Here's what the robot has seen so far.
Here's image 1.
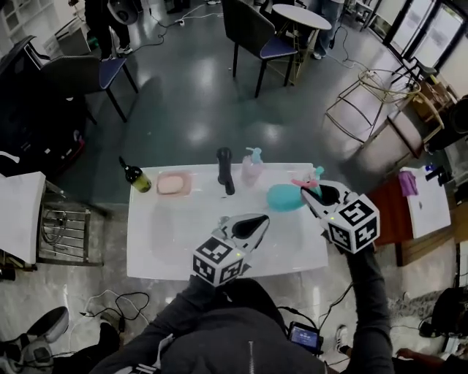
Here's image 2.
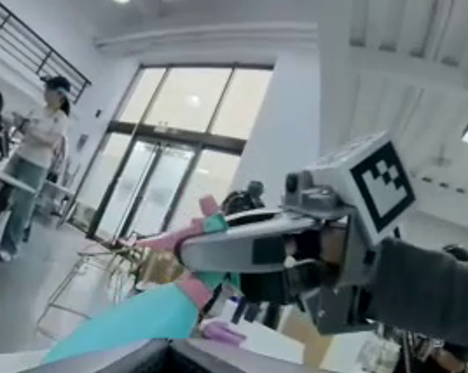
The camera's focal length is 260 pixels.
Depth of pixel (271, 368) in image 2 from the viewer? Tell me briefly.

Estimated at 0.08 m.

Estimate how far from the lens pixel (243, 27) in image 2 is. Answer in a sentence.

The camera is 4.44 m from pixel (243, 27) in image 2.

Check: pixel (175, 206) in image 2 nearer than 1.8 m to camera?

no

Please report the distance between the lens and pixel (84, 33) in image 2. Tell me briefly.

Looks like 5.08 m.

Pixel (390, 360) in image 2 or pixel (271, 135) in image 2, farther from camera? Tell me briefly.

Looks like pixel (271, 135) in image 2.

